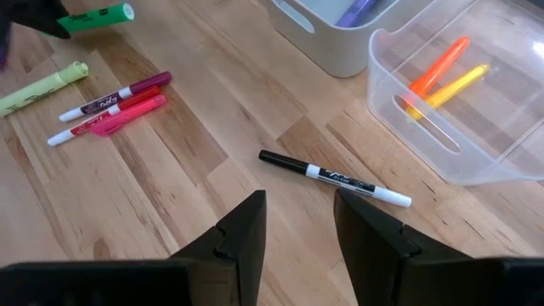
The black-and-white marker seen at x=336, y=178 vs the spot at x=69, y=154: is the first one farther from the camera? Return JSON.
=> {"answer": false}
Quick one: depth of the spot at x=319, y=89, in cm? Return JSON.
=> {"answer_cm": 27.8}
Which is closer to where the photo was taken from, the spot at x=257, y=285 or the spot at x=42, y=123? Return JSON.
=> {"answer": "spot at x=257, y=285"}
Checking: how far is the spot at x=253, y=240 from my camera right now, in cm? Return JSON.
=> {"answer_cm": 7.6}
